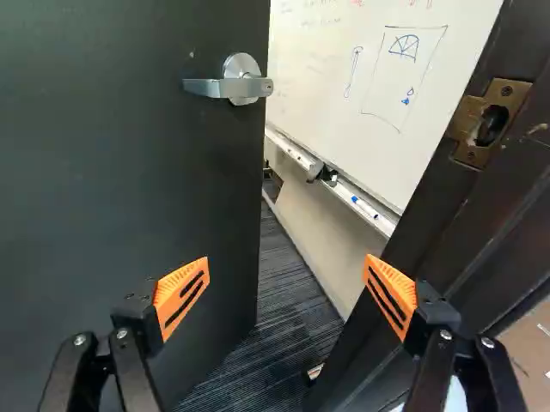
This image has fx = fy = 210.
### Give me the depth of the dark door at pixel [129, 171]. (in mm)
314

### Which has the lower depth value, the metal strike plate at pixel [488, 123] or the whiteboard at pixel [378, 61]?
metal strike plate

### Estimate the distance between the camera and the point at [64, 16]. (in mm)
200

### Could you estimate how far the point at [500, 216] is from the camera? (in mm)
160

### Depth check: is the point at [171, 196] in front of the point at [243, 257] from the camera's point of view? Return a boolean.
true

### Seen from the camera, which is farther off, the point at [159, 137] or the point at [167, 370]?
point at [167, 370]

